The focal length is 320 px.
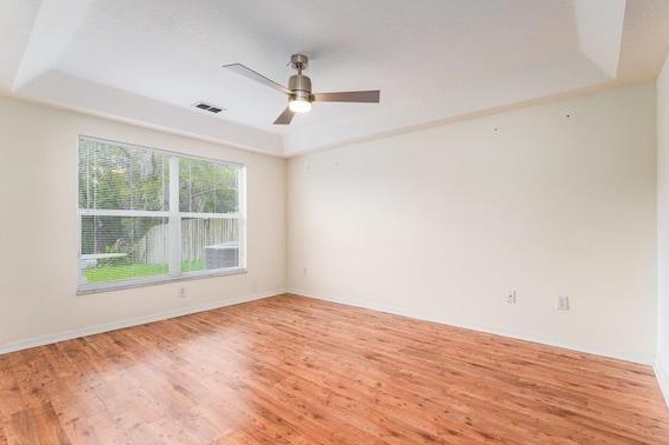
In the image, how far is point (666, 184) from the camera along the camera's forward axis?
2.14 meters

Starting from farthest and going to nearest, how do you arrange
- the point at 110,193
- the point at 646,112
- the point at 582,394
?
the point at 110,193, the point at 646,112, the point at 582,394

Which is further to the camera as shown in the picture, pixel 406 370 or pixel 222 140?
pixel 222 140

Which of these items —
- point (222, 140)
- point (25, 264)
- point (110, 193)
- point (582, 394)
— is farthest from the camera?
point (222, 140)

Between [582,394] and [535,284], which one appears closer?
[582,394]

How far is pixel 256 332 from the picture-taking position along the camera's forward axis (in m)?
3.53

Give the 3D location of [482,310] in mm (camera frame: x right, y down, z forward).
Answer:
(1621, 956, 3366)

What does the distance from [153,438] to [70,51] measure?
2991mm

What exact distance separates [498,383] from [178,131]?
14.2ft

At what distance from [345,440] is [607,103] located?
3.40 metres

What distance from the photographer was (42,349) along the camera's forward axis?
10.4 feet

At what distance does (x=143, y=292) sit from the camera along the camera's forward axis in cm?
399

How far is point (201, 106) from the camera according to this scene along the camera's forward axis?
12.9 ft

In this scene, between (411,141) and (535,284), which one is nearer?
(535,284)

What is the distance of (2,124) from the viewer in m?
3.15

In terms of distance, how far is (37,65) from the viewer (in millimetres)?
2870

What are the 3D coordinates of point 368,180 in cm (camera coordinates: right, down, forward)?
(48, -59, 443)

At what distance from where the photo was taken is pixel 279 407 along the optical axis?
207 cm

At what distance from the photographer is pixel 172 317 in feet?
13.7

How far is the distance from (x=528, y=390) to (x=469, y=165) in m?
2.25

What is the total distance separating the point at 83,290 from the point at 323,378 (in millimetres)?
2890

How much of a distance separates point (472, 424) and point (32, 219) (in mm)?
4218

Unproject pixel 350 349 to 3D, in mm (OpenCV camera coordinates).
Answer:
(161, 1201, 2994)
